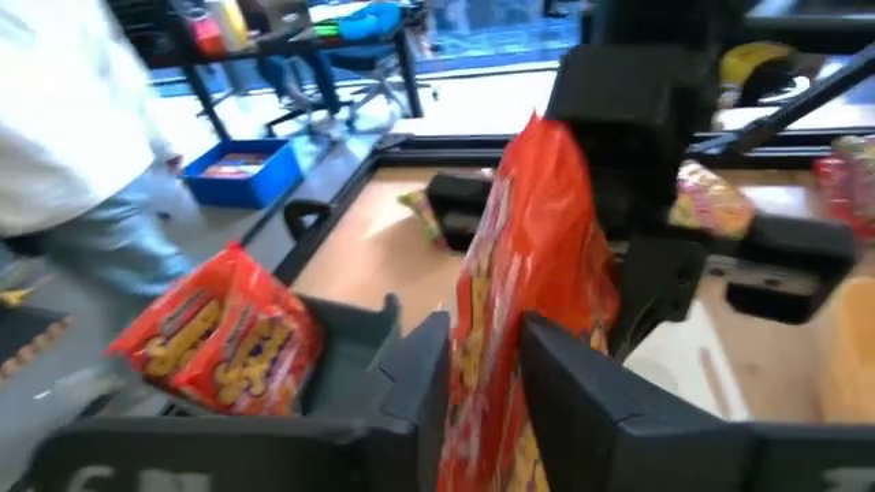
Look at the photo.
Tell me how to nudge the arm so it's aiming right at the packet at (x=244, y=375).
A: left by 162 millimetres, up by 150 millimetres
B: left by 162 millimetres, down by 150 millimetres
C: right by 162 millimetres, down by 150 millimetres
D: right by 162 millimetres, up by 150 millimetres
B
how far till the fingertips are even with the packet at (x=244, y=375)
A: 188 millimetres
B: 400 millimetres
A
